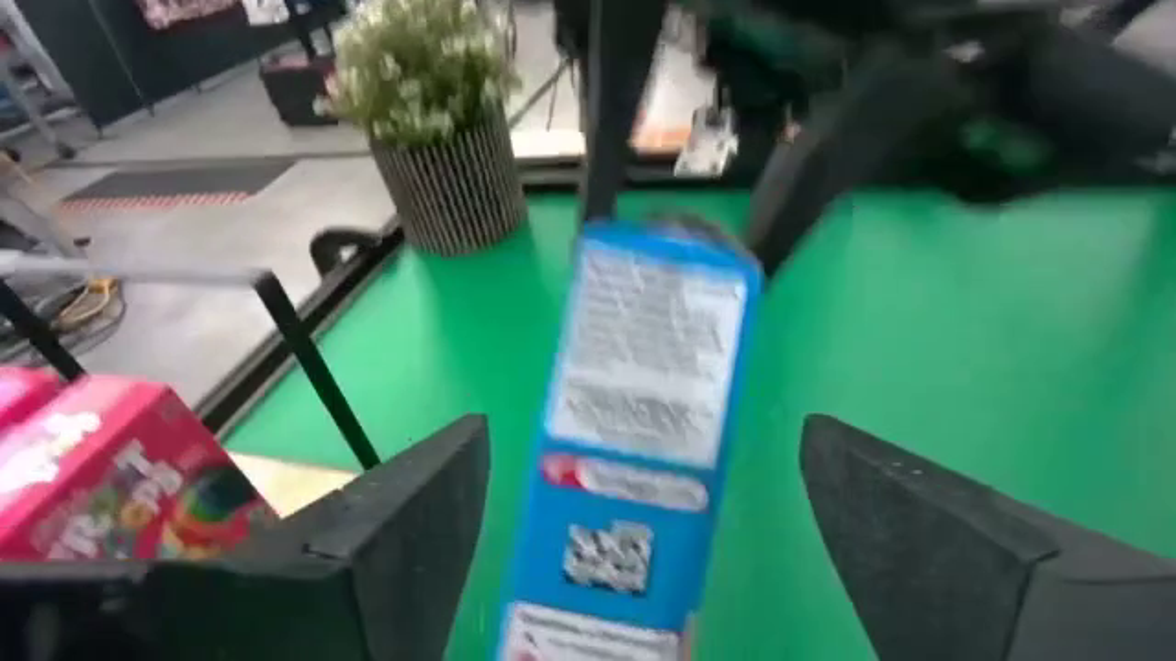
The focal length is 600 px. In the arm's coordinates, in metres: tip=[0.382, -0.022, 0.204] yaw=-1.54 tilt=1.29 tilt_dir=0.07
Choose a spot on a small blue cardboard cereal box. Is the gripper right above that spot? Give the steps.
Small blue cardboard cereal box: pixel (634, 430)
Where the gripper would land: (657, 529)
Error right in the image ≈ -0.003 m
Error up in the image ≈ 0.014 m
Image right, in the arm's axes = (cos(yaw), sin(yaw)) = (cos(-1.54), sin(-1.54)) = (0.031, -1.000)
Image up, in the arm's axes = (-sin(yaw), cos(yaw)) = (1.000, 0.031)
Move = error right * image right + error up * image up = -0.003 * (0.031, -1.000) + 0.014 * (1.000, 0.031) = (0.014, 0.003) m
New position = tip + move = (0.382, -0.022) + (0.014, 0.003) = (0.396, -0.019) m
Distance to move = sqrt(0.014^2 + 0.003^2) = 0.014 m
Lined up (within 0.02 m)? 0.014 < 0.02, so yes
